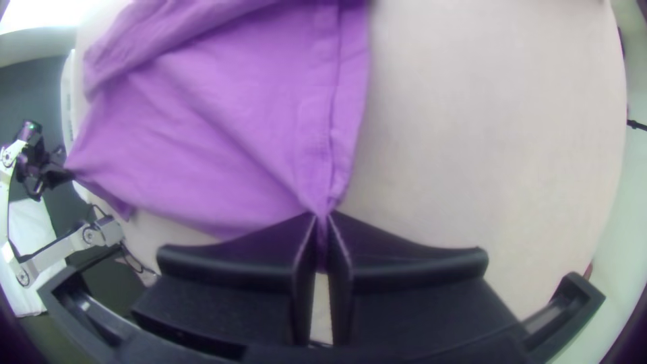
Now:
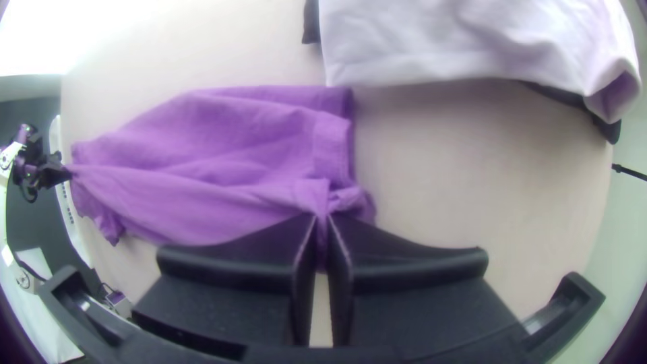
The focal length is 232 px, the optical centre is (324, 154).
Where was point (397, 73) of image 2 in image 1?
out of view
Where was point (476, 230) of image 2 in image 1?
[491, 8]
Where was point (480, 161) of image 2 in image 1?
out of view
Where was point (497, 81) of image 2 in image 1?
out of view
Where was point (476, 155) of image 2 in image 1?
out of view
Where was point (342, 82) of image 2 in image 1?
out of view
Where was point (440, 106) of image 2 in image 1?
out of view
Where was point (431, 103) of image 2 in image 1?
out of view
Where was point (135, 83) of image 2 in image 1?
out of view
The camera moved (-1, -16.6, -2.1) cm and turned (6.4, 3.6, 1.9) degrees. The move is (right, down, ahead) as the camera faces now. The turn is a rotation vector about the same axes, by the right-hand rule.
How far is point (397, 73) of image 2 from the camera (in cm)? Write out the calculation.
Same point in image 1: out of view, so can't triangulate
Depth by eye ~ 11.4 cm
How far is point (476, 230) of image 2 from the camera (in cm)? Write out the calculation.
Same point in image 1: (491, 8)
Lens distortion: too large to triangulate
Depth by eye ~ 15.5 cm
